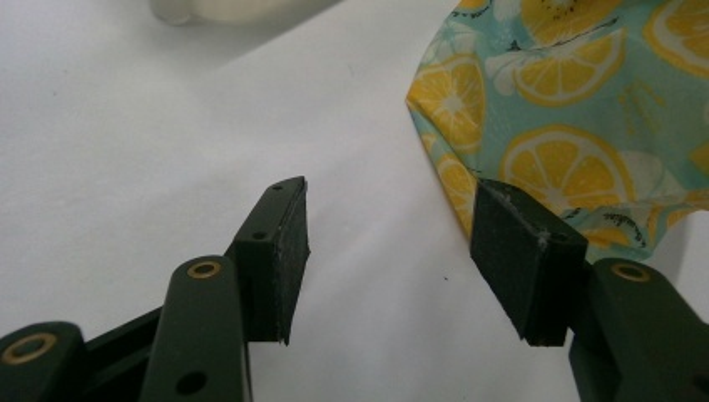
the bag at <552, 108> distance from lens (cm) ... 12.0
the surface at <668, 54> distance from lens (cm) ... 9.6
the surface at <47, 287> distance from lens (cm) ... 10.4
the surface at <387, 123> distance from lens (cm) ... 16.6
